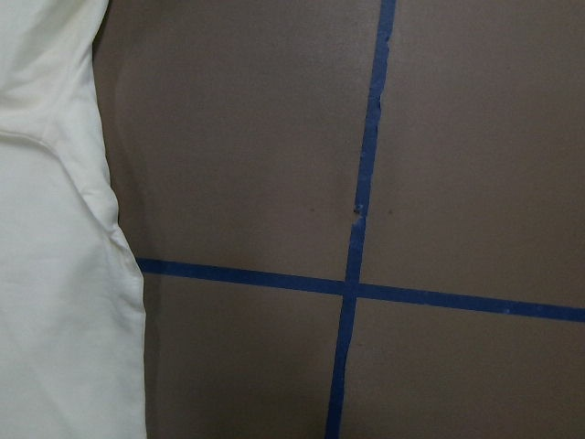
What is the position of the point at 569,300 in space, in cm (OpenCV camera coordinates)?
(19.6, 5.9, 30.0)

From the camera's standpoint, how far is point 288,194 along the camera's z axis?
0.294 metres

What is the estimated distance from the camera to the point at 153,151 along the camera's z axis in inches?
11.48

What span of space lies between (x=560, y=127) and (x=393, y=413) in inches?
9.20

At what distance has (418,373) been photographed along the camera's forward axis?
29.9 centimetres

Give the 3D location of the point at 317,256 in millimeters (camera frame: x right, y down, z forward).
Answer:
(17, 27, 295)

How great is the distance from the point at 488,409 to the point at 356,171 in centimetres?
19.4

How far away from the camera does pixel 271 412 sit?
29.7cm

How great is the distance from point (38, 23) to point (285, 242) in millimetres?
226

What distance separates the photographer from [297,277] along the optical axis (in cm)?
29.6

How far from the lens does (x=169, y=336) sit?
0.966 ft

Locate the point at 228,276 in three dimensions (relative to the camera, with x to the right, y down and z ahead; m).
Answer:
(-0.046, 0.041, 0.295)

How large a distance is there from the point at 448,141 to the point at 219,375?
229mm

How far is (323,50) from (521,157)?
0.158m

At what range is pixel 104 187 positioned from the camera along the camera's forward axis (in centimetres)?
27.9

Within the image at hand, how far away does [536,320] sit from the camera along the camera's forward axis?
0.300 m

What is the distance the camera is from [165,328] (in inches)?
11.59

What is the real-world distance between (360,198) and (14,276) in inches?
9.61
